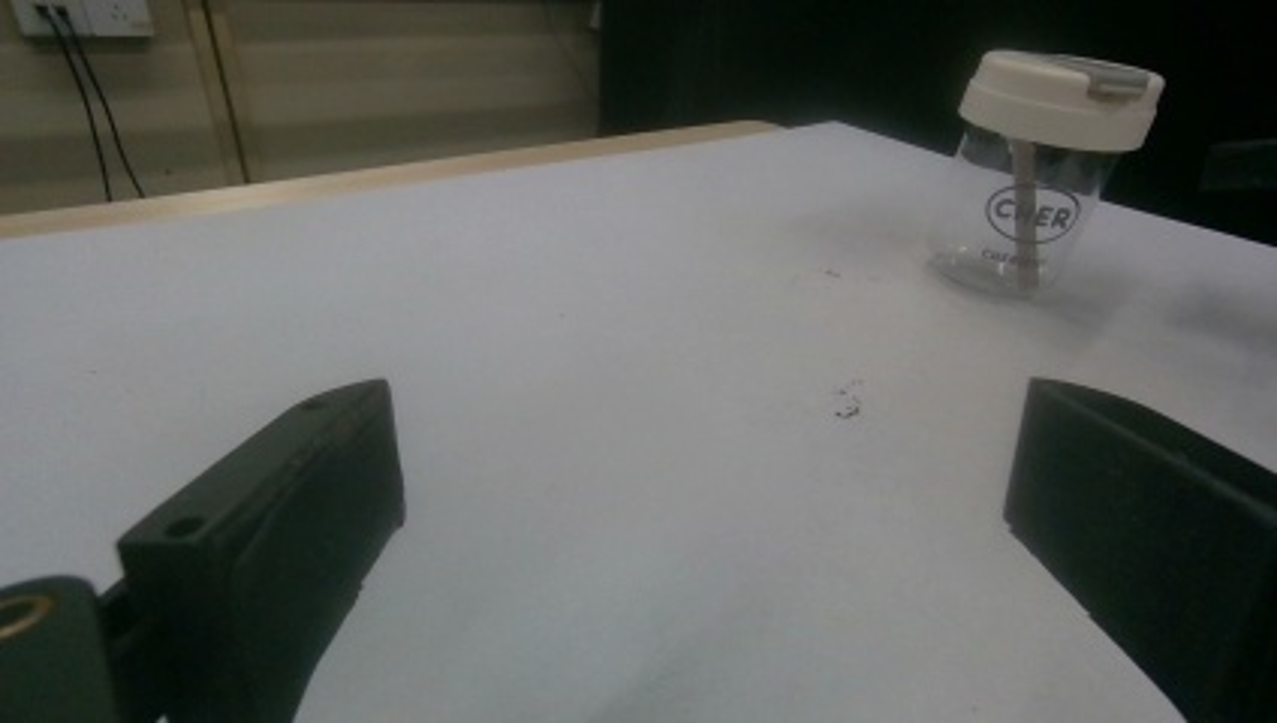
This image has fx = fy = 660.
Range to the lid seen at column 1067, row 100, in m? About 0.291 m.
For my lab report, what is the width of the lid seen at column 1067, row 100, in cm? About 3.8 cm.
